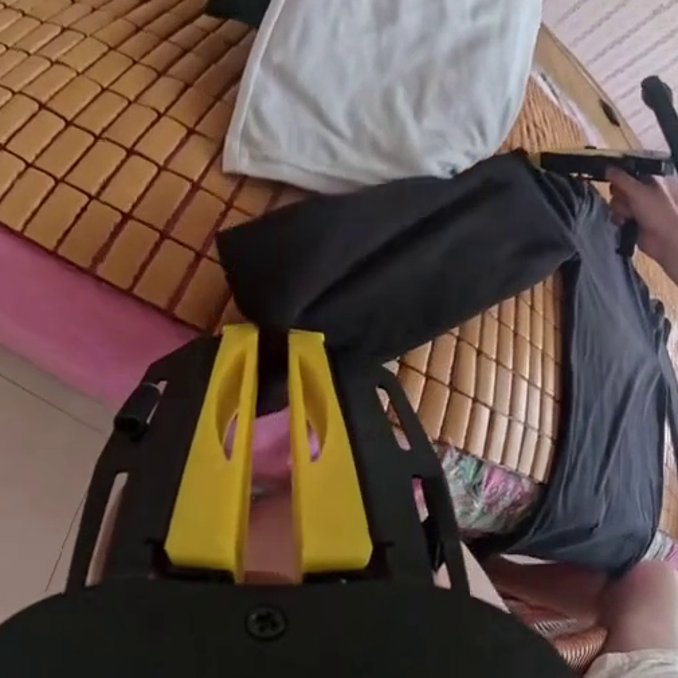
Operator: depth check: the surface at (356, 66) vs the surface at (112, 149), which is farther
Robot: The surface at (356, 66).
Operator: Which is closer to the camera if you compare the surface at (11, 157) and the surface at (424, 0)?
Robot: The surface at (11, 157).
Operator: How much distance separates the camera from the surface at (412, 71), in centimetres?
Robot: 27.0 centimeters.
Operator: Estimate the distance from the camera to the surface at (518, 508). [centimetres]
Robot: 35.8 centimeters.
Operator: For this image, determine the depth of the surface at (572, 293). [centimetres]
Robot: 45.2 centimeters.
